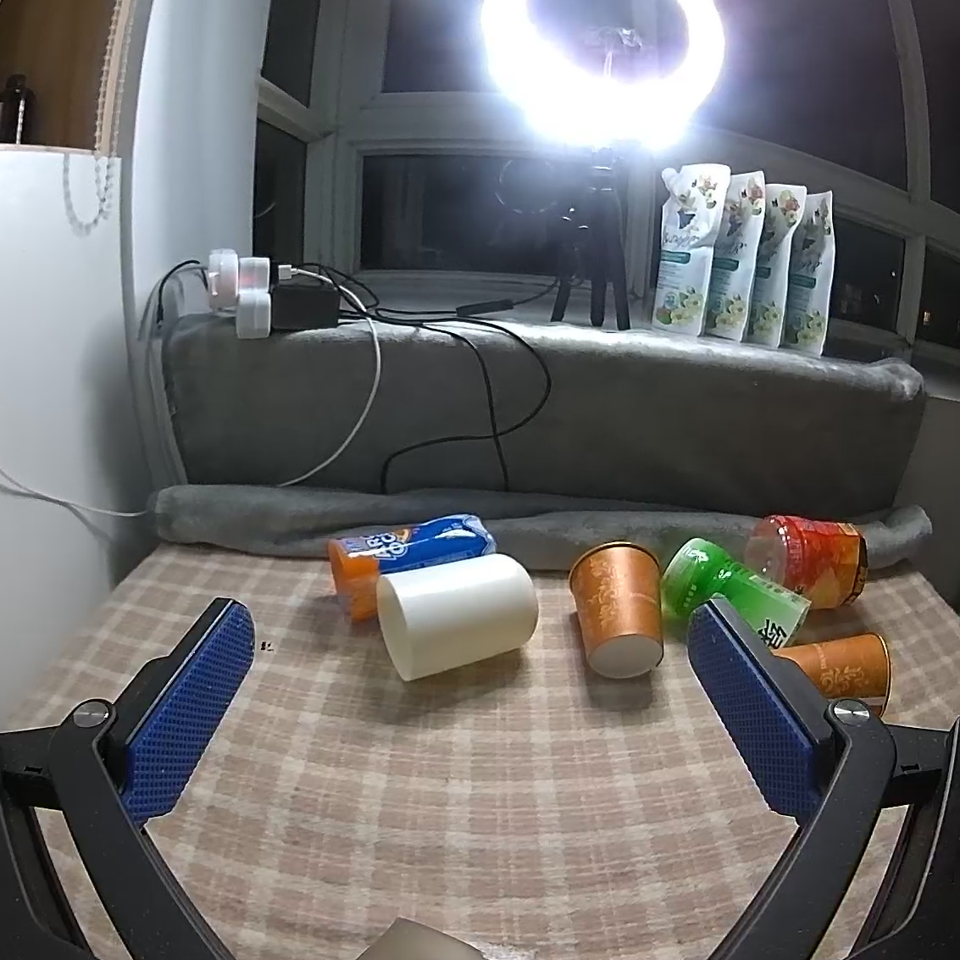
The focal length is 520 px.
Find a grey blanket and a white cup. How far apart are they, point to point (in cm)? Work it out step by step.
Grey blanket: pixel (545, 532), depth ≈ 45.0 cm
White cup: pixel (460, 613), depth ≈ 31.9 cm
Difference in the image plane ≈ 7.8 cm
Depth difference = 45.0 - 31.9 = 13.1 cm
Distance = √(difference in the image plane² + depth difference²) = √(7.8² + 13.1²) = 15.2 cm
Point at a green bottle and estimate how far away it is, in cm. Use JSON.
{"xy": [700, 574], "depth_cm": 36.4}
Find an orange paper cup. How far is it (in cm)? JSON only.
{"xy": [615, 582], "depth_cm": 35.1}
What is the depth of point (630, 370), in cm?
44.6
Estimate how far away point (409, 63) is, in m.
0.961
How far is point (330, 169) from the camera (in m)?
1.033
